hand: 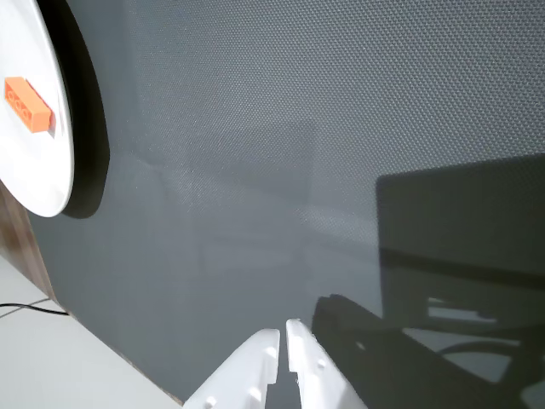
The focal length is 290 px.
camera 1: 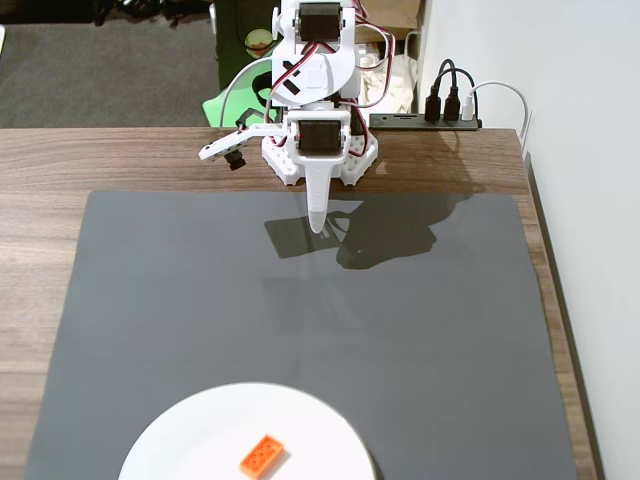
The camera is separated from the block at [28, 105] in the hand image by 192 mm.
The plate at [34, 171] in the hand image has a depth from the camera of 242 mm.
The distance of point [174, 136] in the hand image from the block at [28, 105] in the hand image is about 118 mm.
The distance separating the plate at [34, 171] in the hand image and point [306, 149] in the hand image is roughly 237 mm.
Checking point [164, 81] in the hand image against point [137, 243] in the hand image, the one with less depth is point [164, 81] in the hand image.
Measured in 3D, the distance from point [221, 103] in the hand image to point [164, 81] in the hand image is 36 mm.
